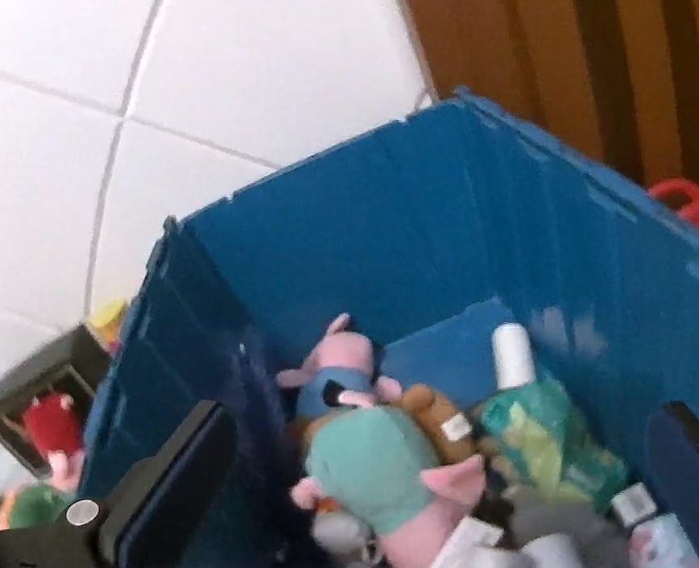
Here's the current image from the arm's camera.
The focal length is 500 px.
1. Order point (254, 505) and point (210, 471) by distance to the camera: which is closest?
Point (210, 471)
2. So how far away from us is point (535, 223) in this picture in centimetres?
43.6 cm
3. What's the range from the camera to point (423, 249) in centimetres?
65.3 cm
